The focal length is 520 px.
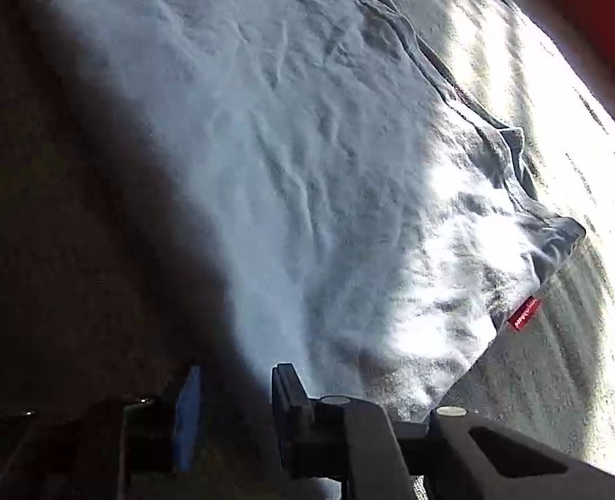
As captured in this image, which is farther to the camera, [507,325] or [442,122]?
[442,122]

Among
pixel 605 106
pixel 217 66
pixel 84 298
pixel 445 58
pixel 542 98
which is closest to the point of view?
pixel 84 298

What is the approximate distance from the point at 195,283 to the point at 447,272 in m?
0.138

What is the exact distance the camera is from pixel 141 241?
0.203 m

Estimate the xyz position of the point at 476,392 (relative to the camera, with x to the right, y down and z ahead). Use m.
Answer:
(0.088, 0.072, 0.255)

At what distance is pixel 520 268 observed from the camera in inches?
11.54

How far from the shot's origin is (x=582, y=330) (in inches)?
12.80

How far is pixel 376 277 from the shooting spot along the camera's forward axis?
239 millimetres

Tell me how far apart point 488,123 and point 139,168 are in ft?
0.874

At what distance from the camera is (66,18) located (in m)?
0.200

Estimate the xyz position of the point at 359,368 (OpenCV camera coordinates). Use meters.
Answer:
(0.022, 0.049, 0.213)

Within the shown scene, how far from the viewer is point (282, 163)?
0.239 meters

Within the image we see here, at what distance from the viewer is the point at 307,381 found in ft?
0.646

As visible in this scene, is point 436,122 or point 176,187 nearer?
point 176,187

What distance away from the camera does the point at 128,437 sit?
0.278 feet

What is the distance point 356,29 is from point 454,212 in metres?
0.139

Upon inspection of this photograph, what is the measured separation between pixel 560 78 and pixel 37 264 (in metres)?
0.550

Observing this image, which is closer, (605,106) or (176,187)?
(176,187)

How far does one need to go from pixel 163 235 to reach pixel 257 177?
0.053m

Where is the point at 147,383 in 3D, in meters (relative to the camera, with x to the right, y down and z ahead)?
(-0.059, 0.050, 0.186)

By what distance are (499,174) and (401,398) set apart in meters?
0.184

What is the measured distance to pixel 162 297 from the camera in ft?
0.651

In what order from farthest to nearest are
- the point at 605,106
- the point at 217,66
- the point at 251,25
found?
the point at 605,106 → the point at 251,25 → the point at 217,66
